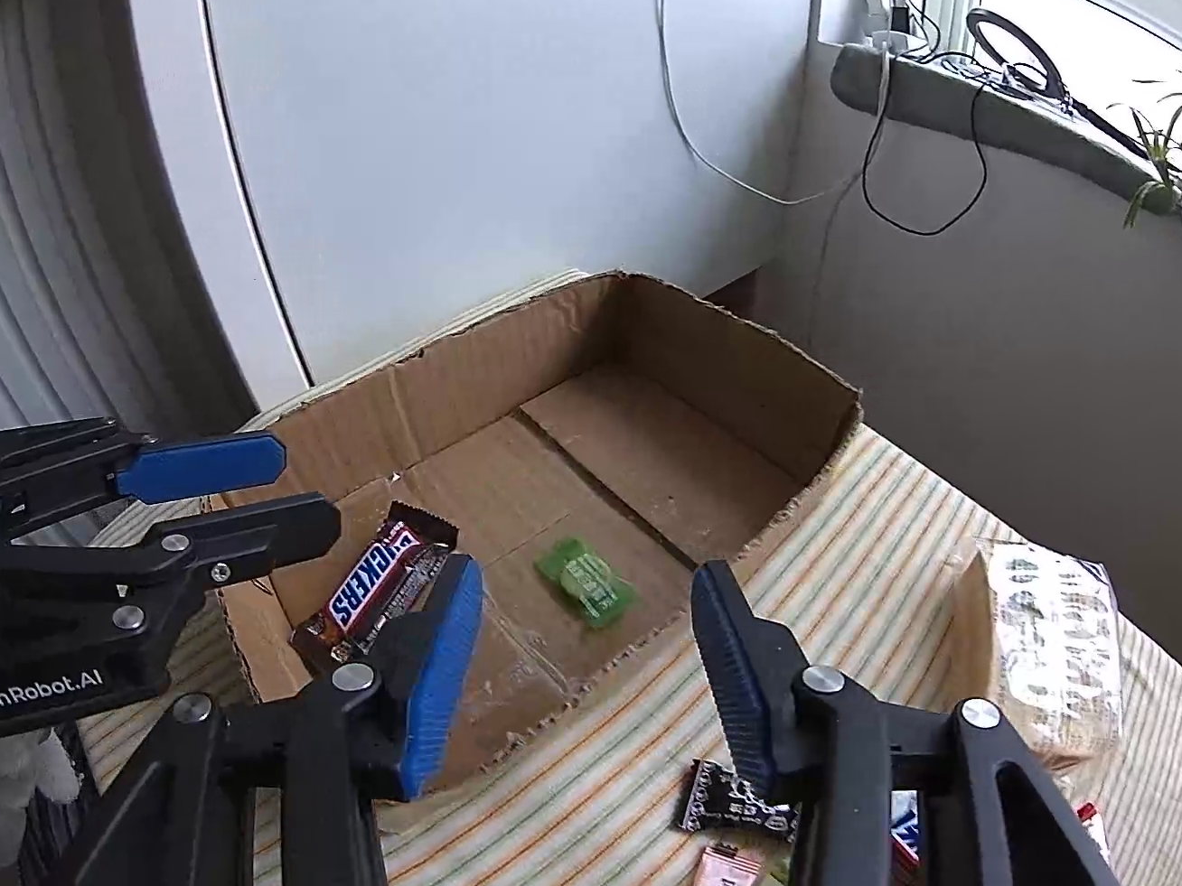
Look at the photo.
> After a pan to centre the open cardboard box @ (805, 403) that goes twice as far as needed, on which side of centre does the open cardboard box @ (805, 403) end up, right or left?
left
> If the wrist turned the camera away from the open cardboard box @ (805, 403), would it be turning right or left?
left
